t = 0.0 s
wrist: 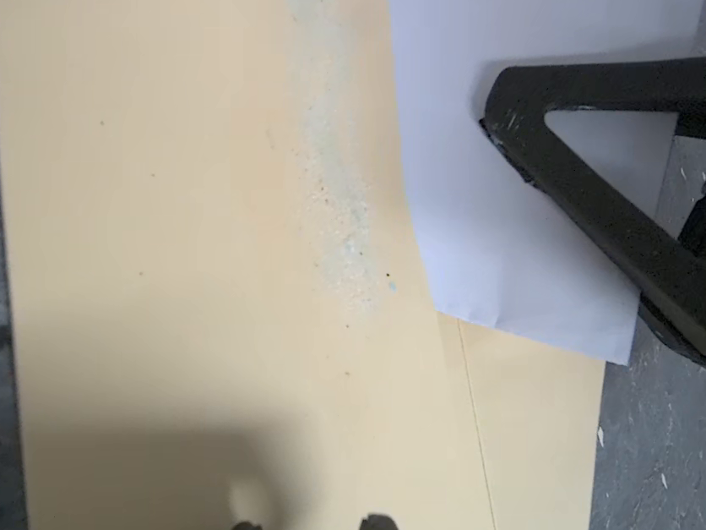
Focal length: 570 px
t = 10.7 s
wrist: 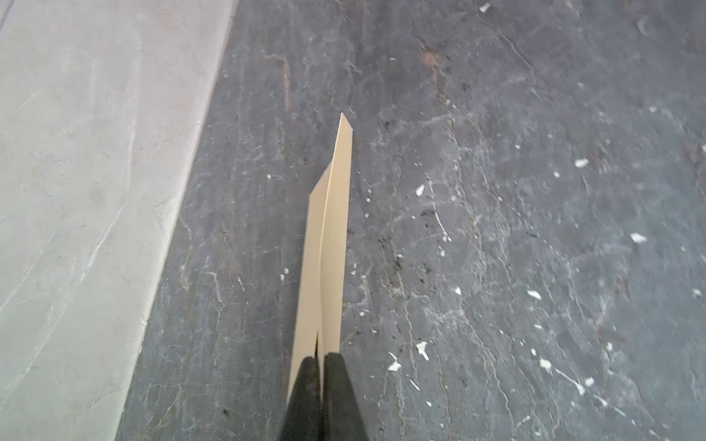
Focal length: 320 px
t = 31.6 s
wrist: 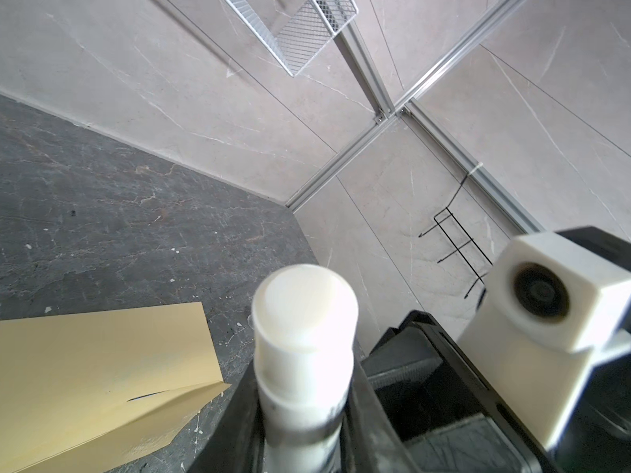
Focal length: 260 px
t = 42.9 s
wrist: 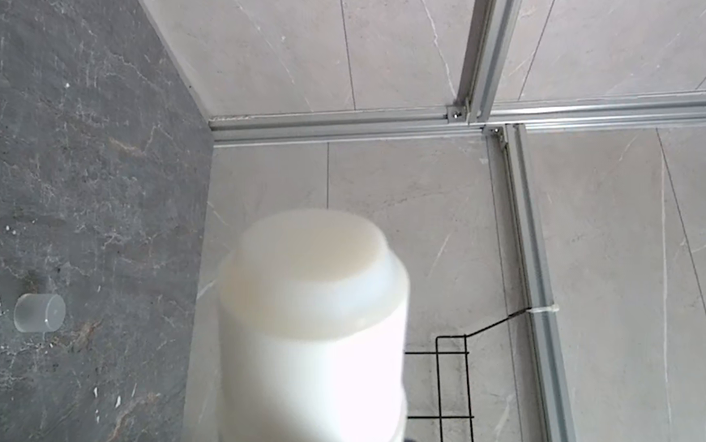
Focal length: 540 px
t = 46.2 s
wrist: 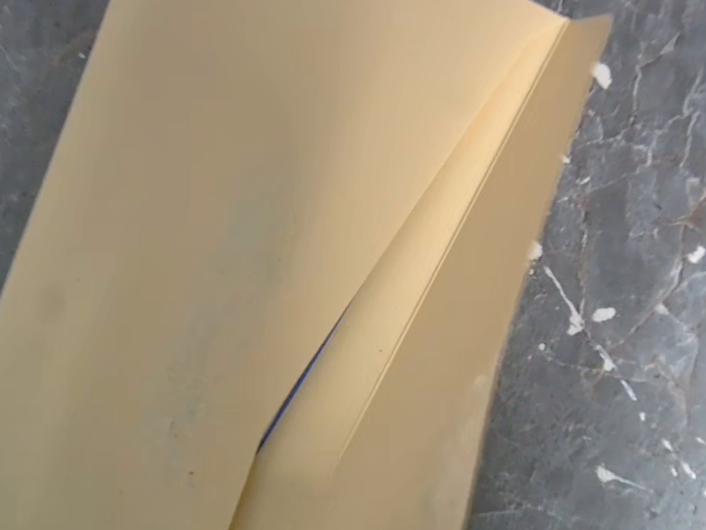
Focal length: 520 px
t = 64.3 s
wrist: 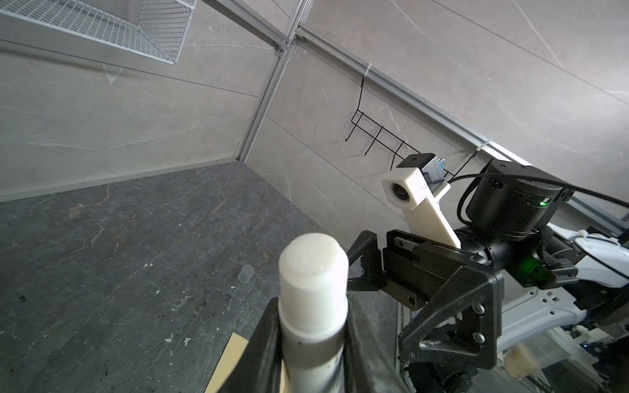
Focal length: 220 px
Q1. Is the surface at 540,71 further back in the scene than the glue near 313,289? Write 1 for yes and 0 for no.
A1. 1

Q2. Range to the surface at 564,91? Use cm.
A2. Around 52 cm.

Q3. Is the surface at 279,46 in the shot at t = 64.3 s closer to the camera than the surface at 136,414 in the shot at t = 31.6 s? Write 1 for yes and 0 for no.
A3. 0

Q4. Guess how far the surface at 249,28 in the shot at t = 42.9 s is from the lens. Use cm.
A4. Around 67 cm.

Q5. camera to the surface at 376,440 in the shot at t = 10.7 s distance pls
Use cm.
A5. Around 24 cm.

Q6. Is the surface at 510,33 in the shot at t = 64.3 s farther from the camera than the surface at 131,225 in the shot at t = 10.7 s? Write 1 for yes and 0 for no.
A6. 1

